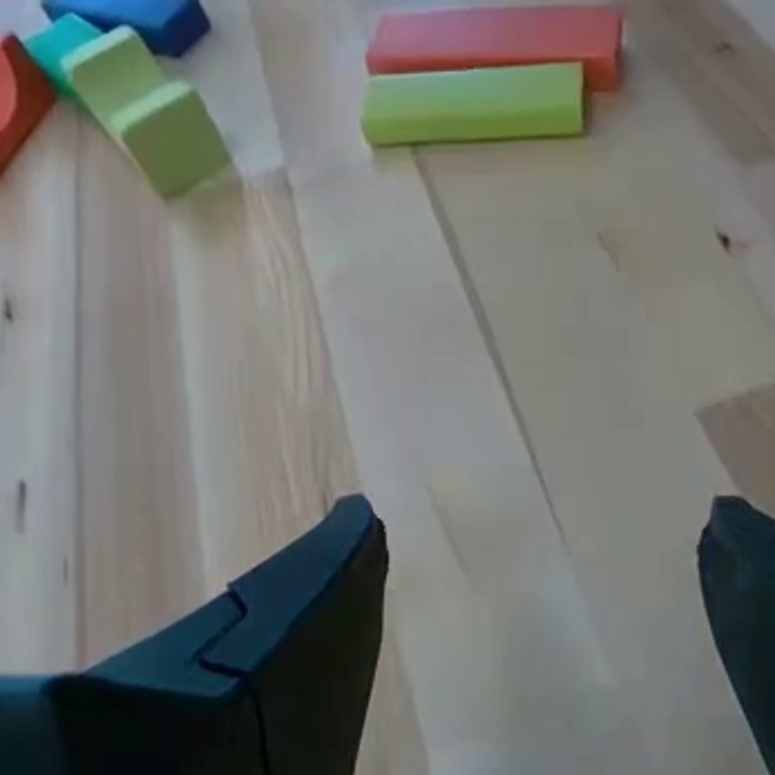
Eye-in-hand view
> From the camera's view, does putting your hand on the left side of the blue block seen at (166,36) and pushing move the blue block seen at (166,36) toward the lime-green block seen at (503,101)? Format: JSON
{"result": "yes"}
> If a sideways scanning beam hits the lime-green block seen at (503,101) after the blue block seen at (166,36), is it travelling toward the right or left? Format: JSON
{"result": "right"}
